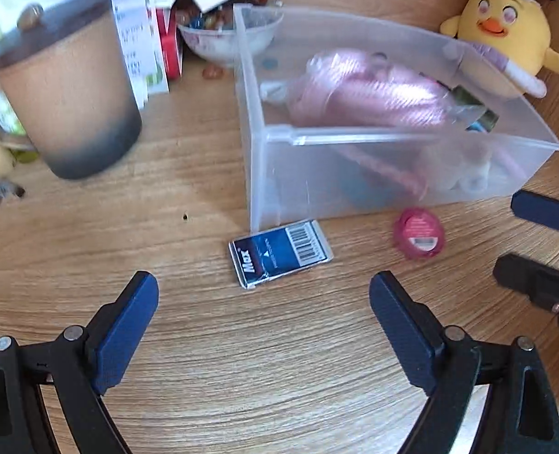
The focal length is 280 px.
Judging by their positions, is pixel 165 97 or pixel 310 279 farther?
pixel 165 97

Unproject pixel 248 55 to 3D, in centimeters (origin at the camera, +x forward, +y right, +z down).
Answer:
(12.4, -1.5, -8.6)

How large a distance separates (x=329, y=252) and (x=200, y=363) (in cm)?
9.1

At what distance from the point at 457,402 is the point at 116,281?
0.530 feet

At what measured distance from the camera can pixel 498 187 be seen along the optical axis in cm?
18.0

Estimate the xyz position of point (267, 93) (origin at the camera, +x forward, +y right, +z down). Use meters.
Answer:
(0.226, -0.009, -0.116)

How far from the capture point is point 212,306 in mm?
140

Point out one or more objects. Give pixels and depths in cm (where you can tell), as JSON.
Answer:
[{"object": "blue packet", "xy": [281, 254], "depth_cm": 15.0}, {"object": "plush chick", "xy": [504, 34]}, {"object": "brown canister", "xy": [69, 85], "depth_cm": 10.7}, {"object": "bin", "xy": [398, 138], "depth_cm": 10.8}]

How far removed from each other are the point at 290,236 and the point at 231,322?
0.185ft

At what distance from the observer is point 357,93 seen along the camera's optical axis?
97 mm

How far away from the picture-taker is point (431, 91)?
98mm

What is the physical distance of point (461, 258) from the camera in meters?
0.166

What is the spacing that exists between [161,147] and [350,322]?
0.567ft

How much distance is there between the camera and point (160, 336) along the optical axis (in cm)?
12.8

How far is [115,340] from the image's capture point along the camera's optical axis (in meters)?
0.070

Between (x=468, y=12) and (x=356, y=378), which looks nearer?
(x=356, y=378)

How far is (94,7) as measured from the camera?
90 millimetres

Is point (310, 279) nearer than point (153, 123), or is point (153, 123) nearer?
point (310, 279)
